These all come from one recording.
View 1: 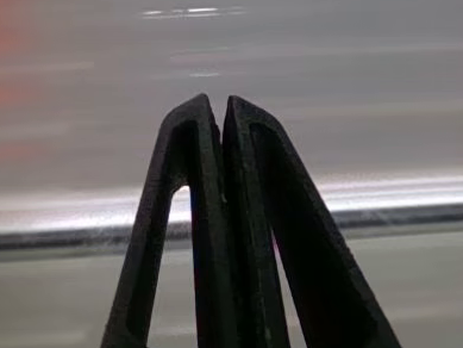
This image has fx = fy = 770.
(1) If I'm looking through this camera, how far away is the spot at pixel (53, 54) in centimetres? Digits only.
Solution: 27.7
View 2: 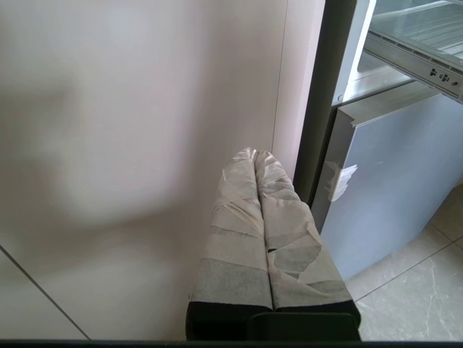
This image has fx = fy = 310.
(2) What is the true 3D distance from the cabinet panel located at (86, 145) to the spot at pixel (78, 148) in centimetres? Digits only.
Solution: 0.9
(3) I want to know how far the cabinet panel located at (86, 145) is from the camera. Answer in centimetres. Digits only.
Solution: 40.6
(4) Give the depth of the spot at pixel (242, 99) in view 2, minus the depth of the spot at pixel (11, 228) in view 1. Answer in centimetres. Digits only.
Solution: 21.8
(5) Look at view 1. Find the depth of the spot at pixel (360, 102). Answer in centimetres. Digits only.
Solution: 29.1
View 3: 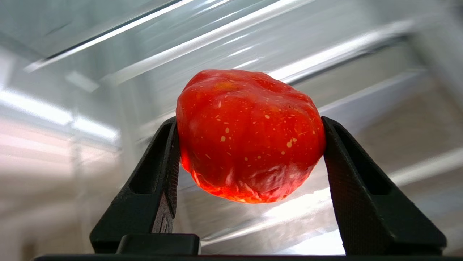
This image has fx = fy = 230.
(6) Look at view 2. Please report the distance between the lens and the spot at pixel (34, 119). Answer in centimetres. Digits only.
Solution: 35.5
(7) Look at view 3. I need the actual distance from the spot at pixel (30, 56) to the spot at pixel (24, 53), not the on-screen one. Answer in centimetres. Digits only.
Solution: 0.5
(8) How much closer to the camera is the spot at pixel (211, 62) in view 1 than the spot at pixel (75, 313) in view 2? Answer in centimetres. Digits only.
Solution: 34.1
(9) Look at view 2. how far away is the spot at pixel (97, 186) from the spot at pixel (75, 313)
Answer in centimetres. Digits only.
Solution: 33.1
